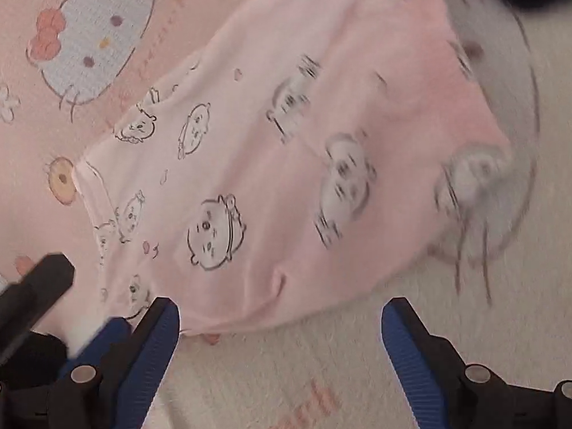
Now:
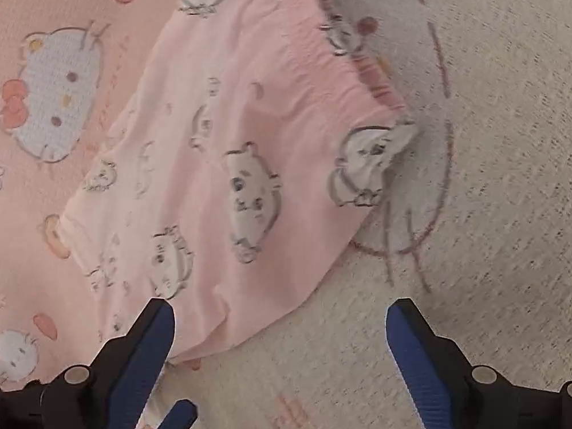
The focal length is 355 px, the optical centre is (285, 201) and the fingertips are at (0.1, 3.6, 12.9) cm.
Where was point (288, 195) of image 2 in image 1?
[383, 190]
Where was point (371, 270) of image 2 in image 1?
[440, 274]
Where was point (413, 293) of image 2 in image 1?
[475, 300]
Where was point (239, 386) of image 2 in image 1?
[263, 368]
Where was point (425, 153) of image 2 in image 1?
[509, 182]
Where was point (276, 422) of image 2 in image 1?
[299, 408]
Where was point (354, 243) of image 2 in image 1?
[430, 247]
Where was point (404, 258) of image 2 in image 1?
[474, 269]
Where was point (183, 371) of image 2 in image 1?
[196, 344]
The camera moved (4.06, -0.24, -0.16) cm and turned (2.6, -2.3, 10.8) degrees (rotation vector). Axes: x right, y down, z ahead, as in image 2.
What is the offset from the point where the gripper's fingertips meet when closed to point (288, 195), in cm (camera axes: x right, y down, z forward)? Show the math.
Same point in image 1: (383, 190)
Lens distortion: small
With the camera's turn undone = (383, 190) rotated by (-2.6, 2.3, -10.8) degrees = (396, 186)
Parallax in x = 396 − 288 = 108 px
Pixels from centre = 396 − 285 = 111 px
Depth = (focal length × move right − pixels from centre × move ahead) ÷ parallax = (355 × 4.06 − 111 × (-0.16)) ÷ 108 = (1441.3 − (-17.76)) ÷ 108 = 1459.06 ÷ 108 = 13.5 cm
Right of the camera = (x − centre x) × depth ÷ focal length = (288 − 285) × 13.5 ÷ 355 = 0.1 cm
Down from the camera = (y − centre y) × depth ÷ focal length = (195 − 201) × 13.5 ÷ 355 = -0.2 cm
Offset = (right, down, depth) − fingertips = (0.1, -0.2, 13.5) − (0.1, 3.6, 12.9) = (0.0, -3.8, 0.6) cm
Would closing now pinch that exact spot? no
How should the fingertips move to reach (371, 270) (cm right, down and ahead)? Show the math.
Same point in image 1: (440, 274)
Lens distortion: too large to triangulate
Estimated depth ≈ 13.0 cm
Right of the camera ≈ 3.3 cm
Down from the camera ≈ 2.6 cm
Offset = (right, down, depth) − fingertips = (3.3, 2.6, 13.0) − (0.1, 3.6, 12.9) = (3.2, -1.0, 0.1) cm
Would closing now pinch that exact spot? maybe
